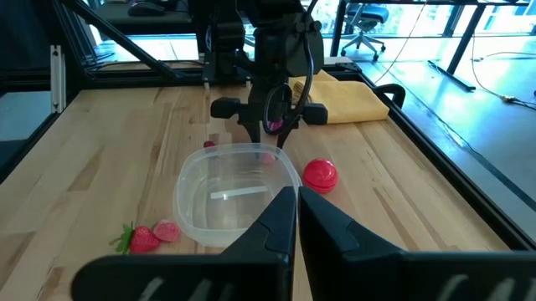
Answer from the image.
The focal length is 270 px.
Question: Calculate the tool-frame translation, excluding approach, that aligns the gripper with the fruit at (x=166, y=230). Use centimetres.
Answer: To center the fruit at (x=166, y=230) on the tool axis, the gripper moves 15.1 centimetres left and 16.6 centimetres down.

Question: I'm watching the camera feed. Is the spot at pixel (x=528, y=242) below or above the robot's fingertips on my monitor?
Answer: The spot at pixel (x=528, y=242) appears below the robot's fingertips in the frame.

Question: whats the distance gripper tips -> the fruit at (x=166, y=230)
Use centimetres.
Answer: The fingertips are 30.1 centimetres from the fruit at (x=166, y=230).

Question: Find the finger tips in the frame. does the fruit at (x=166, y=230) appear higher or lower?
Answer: The fruit at (x=166, y=230) is lower in the frame.

